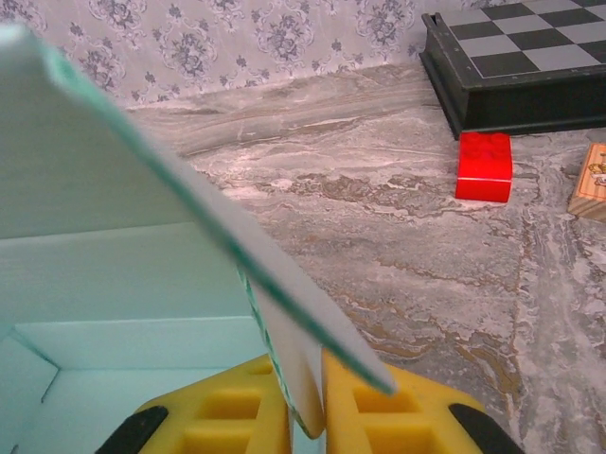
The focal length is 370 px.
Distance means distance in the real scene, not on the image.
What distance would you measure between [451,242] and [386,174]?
0.254 feet

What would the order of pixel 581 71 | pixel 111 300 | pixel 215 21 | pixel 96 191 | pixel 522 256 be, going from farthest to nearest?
pixel 215 21, pixel 581 71, pixel 522 256, pixel 111 300, pixel 96 191

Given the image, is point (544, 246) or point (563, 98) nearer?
point (544, 246)

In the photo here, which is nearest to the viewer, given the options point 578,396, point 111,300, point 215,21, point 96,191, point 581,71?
point 96,191

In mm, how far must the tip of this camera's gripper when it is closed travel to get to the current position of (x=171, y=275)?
50

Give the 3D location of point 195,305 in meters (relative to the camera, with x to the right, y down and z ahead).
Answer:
(-0.037, 0.026, 0.126)

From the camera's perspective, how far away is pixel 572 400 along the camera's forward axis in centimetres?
15.1

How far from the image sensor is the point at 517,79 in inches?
10.35

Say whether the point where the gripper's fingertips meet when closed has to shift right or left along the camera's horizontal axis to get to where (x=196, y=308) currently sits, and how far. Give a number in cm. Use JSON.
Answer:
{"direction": "left", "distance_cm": 3.8}

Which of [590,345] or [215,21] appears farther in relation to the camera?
[215,21]

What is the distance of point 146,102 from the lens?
0.47 meters

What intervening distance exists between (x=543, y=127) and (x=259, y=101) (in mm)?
261

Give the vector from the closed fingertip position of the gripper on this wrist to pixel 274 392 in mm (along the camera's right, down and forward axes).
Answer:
(-7, -4, -24)

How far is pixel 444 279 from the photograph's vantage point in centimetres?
20.2

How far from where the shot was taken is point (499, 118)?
27.8 centimetres

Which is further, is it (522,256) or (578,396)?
(522,256)

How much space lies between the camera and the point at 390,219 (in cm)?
24.0

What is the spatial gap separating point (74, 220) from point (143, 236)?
0.68 inches

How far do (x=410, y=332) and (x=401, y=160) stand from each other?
14.6 cm

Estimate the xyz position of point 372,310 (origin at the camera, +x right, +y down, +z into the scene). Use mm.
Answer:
(36, 44, 195)

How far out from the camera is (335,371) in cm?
7.7

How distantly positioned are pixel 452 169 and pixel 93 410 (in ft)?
0.85

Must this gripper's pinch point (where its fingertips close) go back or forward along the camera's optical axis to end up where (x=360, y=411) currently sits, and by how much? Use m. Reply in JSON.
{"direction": "back", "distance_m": 0.026}

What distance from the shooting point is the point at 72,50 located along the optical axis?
42.5 centimetres

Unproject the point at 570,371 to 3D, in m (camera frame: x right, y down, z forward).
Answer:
(0.115, 0.062, 0.159)

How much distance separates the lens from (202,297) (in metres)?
0.12

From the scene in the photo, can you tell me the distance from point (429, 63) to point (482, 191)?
208 millimetres
